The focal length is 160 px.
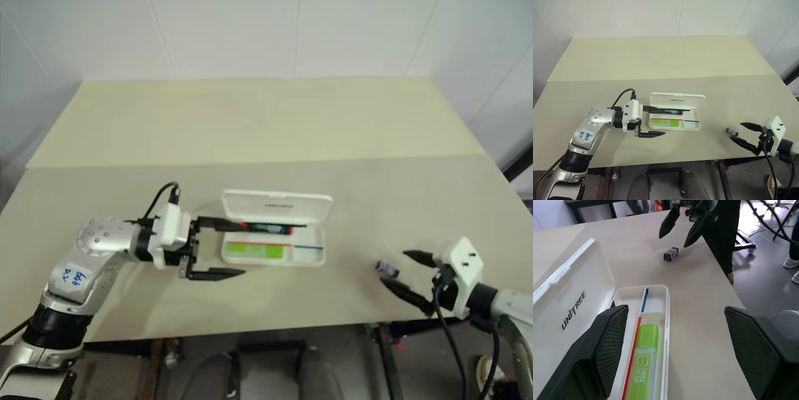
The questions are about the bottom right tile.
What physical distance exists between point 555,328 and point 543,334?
0.01 metres

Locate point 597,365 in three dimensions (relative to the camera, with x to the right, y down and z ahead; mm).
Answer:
(-25, 24, 59)

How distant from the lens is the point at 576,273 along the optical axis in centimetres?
15.2

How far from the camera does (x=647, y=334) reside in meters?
0.17

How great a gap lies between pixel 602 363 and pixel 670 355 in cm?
11.9

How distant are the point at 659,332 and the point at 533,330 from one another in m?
0.12

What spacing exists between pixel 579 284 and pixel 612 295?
0.09 metres

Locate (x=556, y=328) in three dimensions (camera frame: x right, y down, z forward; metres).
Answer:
(-0.086, 0.022, 0.127)

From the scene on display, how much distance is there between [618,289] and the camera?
0.24m

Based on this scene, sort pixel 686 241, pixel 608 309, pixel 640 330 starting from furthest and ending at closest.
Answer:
pixel 686 241 → pixel 640 330 → pixel 608 309

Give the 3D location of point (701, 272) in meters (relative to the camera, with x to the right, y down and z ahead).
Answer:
(0.061, -0.049, 0.285)

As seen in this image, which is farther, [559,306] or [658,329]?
[658,329]

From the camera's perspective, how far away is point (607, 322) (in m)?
0.07

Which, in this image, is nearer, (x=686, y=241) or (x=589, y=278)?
(x=589, y=278)

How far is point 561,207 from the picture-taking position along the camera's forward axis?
95.3 centimetres

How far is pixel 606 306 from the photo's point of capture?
0.21m

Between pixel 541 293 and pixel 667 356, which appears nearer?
pixel 541 293

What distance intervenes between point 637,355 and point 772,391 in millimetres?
121

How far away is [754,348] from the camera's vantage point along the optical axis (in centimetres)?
7.0

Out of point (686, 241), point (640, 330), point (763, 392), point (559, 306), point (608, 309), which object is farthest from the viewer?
point (686, 241)

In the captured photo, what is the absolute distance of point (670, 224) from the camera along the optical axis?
0.33 metres

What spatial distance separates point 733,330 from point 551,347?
12.8cm

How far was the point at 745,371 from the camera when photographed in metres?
0.08
